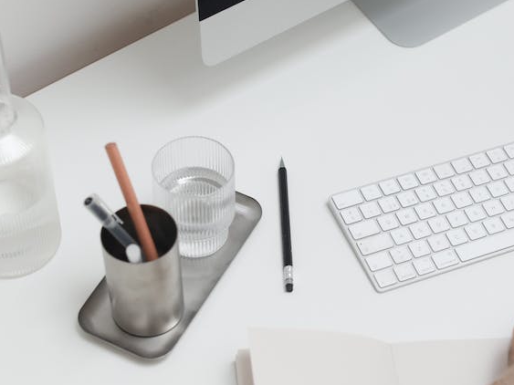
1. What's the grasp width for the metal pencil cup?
2.4 in
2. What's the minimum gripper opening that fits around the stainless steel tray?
3.4 in
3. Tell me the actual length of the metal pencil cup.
4.2 in
